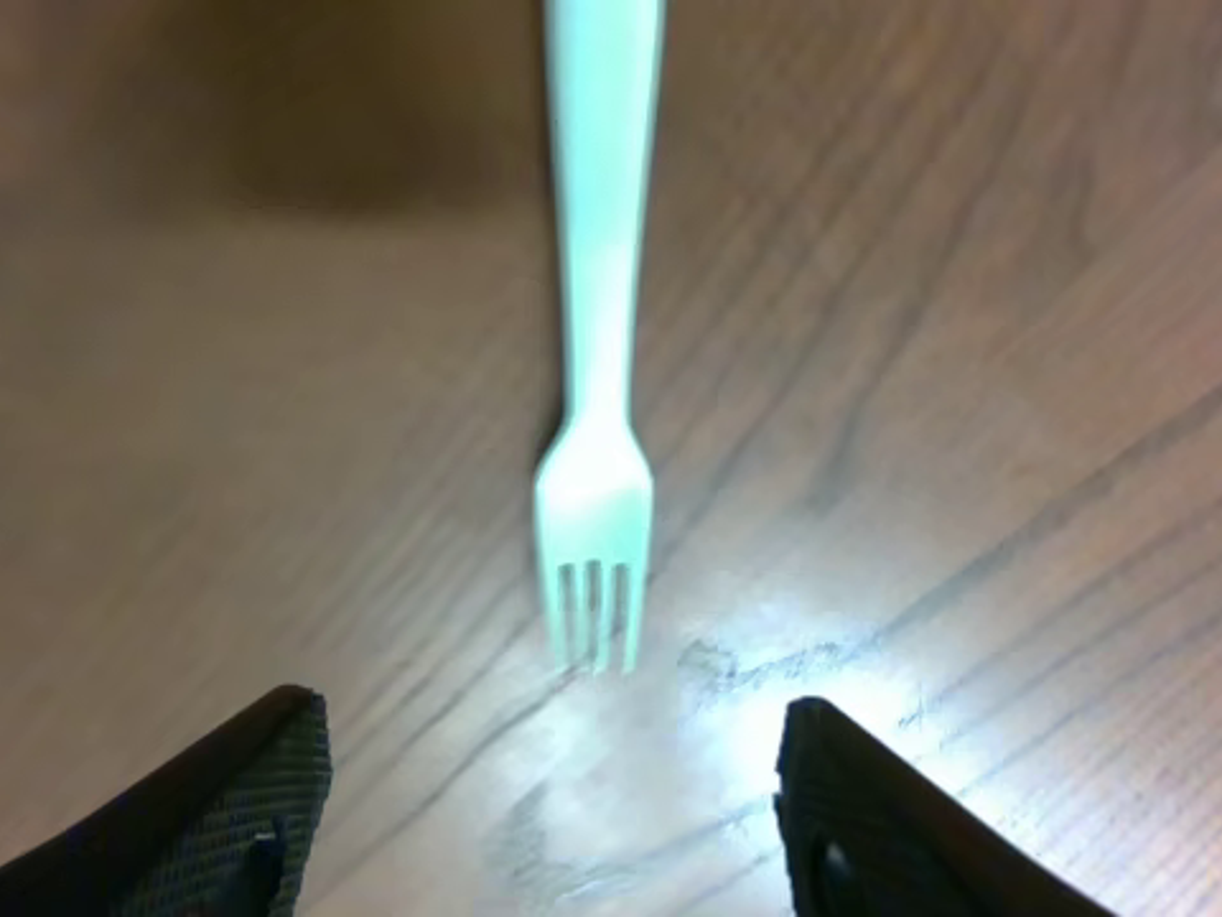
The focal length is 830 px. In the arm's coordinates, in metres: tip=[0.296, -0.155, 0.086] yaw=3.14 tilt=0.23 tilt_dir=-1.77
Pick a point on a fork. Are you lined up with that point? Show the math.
Fork: at (591, 492)
Where the gripper would land: (530, 520)
Error right in the picture ≈ 0.014 m
Error up in the picture ≈ 0.006 m
Picture right, in the arm's axes = (cos(yaw), sin(yaw)) = (cos(3.14), sin(3.14)) = (-1.000, 0.002)
Picture up, in the arm's axes = (-sin(yaw), cos(yaw)) = (-0.002, -1.000)
Move = error right × picture right + error up × picture up = 0.014 × (-1.000, 0.002) + 0.006 × (-0.002, -1.000) = (-0.014, -0.006) m
Target = tip + move = (0.296, -0.155) + (-0.014, -0.006) = (0.282, -0.161) m
Distance to move = √((-0.014)² + (-0.006)²) = 0.015 m
Lined up (within 0.02 m)? 0.015 < 0.02, so yes
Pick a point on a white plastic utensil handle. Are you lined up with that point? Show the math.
White plastic utensil handle: at (619, 115)
Where the gripper would land: (530, 520)
Error right in the picture ≈ 0.019 m
Error up in the picture ≈ 0.088 m
Picture right, in the arm's axes = (cos(yaw), sin(yaw)) = (cos(3.14), sin(3.14)) = (-1.000, 0.002)
Picture up, in the arm's axes = (-sin(yaw), cos(yaw)) = (-0.002, -1.000)
Move = error right × picture right + error up × picture up = 0.019 × (-1.000, 0.002) + 0.088 × (-0.002, -1.000) = (-0.019, -0.088) m
Target = tip + move = (0.296, -0.155) + (-0.019, -0.088) = (0.277, -0.243) m
Distance to move = √((-0.019)² + (-0.088)²) = 0.090 m
Lined up (within 0.02 m)? 0.090 ≥ 0.02, so no
